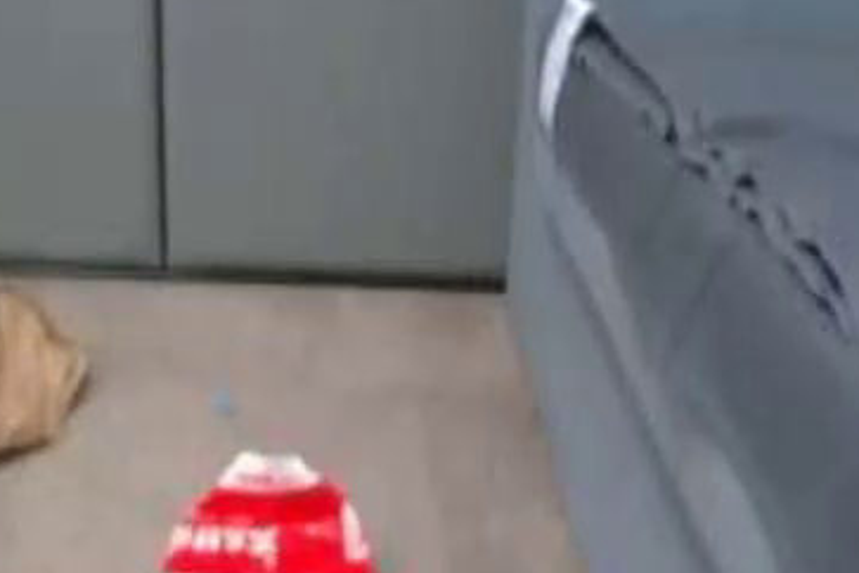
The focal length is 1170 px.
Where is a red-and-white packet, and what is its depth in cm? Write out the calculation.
Pixel: (270, 541)
Edge pixels: (174, 531), (364, 535)
Size in the image = √((364 − 174)² + (535 − 531)²) = 190 px
True size ≈ 15.3 cm
Distance = focal length × true size ÷ size in the image = 1170 × 15.3 ÷ 190 = 94.2 cm
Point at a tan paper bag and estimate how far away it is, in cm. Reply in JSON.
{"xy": [27, 370], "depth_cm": 114.0}
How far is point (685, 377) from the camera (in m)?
0.68
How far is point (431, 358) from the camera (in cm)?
127.8
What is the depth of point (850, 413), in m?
0.50
